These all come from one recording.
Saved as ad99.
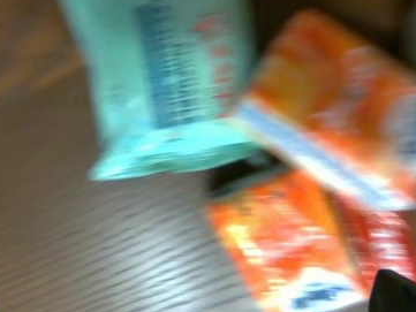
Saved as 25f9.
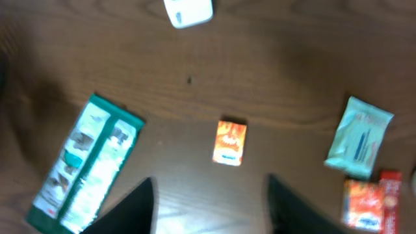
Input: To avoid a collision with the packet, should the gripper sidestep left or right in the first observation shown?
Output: Left.
